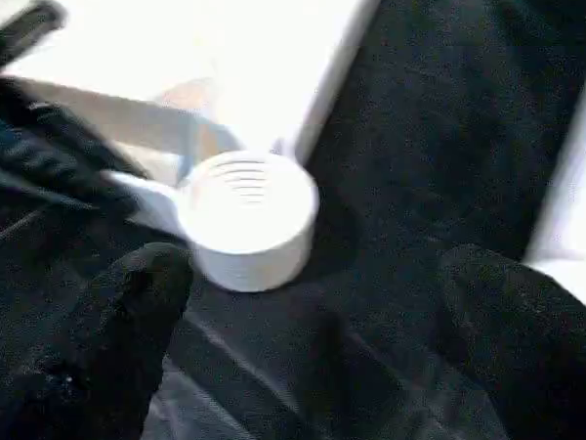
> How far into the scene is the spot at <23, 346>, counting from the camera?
Around 174mm.
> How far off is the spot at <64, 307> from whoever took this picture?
It's roughly 185mm from the lens.
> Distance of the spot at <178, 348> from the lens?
I'd estimate 175mm.
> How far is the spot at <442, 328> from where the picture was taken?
Roughly 181mm from the viewpoint.
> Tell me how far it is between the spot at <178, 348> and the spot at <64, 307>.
Roughly 62mm.
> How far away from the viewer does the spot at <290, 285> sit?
Maybe 194mm.
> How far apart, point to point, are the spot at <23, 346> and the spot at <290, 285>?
I'd say 126mm.
